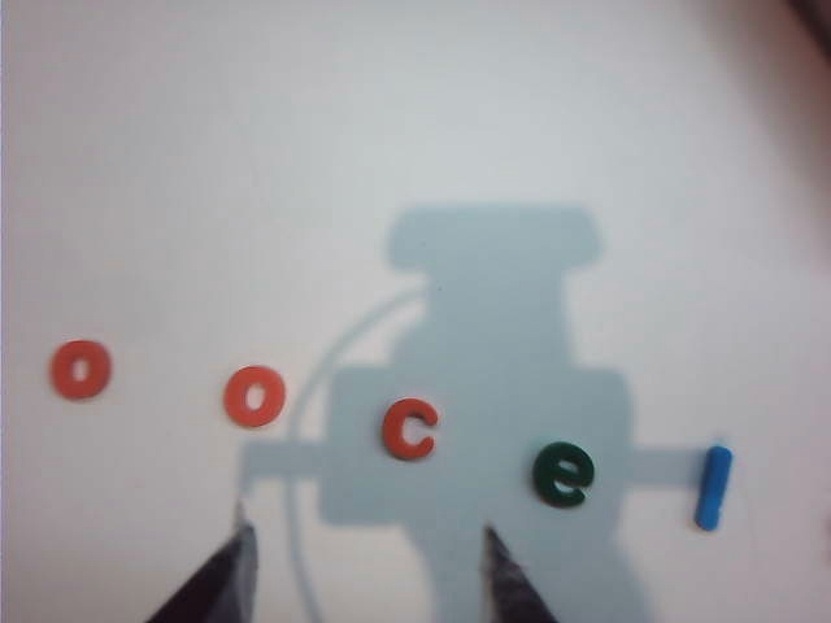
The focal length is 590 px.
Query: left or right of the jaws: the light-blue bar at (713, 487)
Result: right
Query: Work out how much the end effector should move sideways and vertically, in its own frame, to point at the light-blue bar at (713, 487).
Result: Right by 11.9 centimetres and down by 9.6 centimetres.
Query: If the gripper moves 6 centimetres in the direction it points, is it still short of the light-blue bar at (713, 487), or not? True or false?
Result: True.
